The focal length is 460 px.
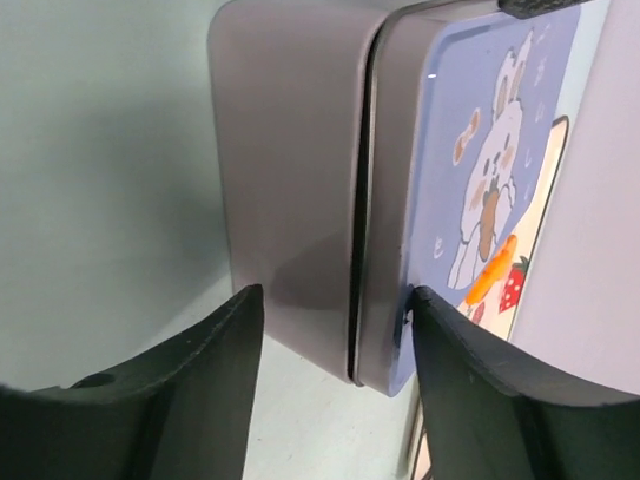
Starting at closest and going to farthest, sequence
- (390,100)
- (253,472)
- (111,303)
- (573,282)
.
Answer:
1. (390,100)
2. (111,303)
3. (253,472)
4. (573,282)

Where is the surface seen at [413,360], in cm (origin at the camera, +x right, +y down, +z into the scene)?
(3.2, 4.2, 15.8)

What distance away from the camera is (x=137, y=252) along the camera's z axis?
13.0 cm

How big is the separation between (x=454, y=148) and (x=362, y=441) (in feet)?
0.876

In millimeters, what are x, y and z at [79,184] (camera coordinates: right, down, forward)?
(-57, -13, 111)

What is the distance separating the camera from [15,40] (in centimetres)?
9.2

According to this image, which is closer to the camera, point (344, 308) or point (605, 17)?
point (344, 308)

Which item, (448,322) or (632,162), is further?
(632,162)

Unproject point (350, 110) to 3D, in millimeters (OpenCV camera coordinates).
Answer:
(7, -30, 107)

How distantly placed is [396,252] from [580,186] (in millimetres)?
596

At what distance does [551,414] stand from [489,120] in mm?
122

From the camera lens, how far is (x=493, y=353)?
0.088m

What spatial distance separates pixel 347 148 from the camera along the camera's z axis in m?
0.112

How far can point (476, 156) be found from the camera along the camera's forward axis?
152mm

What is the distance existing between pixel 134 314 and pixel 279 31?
88 millimetres

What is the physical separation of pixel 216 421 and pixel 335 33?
0.289ft

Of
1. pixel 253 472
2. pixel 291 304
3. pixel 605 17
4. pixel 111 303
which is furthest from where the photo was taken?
pixel 605 17

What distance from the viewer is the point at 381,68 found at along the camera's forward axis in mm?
102

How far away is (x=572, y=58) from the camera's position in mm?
451

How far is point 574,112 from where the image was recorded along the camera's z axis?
55.8 cm

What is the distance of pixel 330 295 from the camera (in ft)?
0.455

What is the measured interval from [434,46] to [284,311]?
9.5cm

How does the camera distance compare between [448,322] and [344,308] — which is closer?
[448,322]
